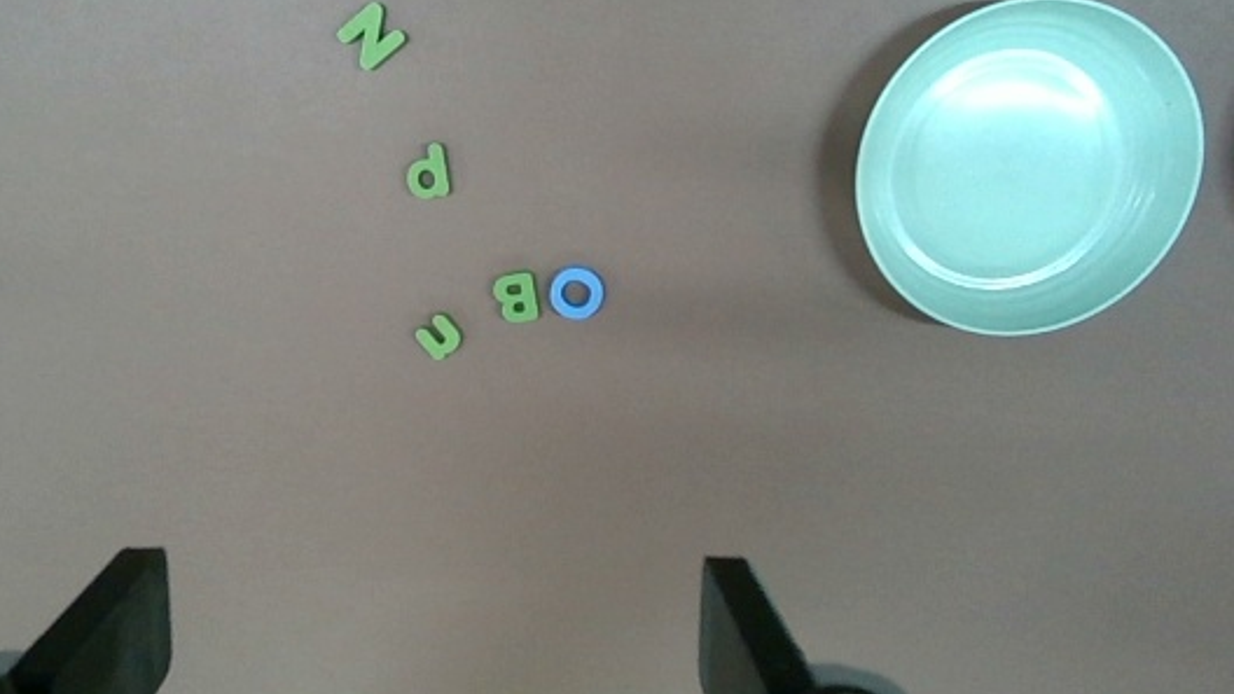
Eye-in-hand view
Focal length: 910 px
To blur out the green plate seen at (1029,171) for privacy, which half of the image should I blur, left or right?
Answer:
right
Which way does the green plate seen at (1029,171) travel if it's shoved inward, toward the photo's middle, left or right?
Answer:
left
